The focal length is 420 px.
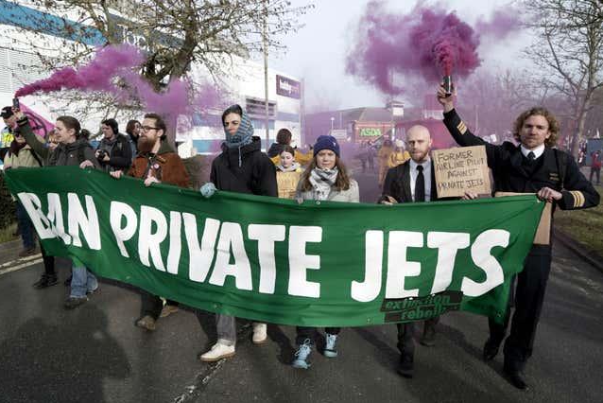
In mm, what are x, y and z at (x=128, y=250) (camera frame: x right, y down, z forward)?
(-1524, 428, 3671)

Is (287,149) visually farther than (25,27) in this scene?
No

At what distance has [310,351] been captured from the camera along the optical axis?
341 cm

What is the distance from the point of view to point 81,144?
14.8 feet

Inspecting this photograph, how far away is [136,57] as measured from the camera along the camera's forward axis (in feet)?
42.4

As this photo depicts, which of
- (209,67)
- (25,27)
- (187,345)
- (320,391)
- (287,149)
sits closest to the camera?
(320,391)

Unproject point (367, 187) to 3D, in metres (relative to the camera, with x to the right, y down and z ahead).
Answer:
(2.60, -0.54, 16.57)

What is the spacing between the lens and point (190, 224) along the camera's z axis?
132 inches

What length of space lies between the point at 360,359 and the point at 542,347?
1.62 m

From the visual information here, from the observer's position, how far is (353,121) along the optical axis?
7780 centimetres

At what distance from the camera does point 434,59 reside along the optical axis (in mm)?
6144

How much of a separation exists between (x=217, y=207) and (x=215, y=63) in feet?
38.1

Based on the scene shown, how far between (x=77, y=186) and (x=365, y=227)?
2.76m

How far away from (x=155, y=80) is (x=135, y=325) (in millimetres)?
10665

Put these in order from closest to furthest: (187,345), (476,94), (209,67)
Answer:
1. (187,345)
2. (209,67)
3. (476,94)

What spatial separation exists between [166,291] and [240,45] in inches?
419

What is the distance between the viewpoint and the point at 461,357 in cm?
343

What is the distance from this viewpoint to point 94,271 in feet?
12.8

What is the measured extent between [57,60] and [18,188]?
8.05 m

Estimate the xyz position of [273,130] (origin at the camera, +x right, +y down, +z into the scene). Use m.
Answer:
(-2.53, -6.46, 37.89)

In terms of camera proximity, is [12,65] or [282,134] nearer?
[282,134]

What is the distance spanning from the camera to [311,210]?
299 centimetres

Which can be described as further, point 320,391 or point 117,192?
point 117,192
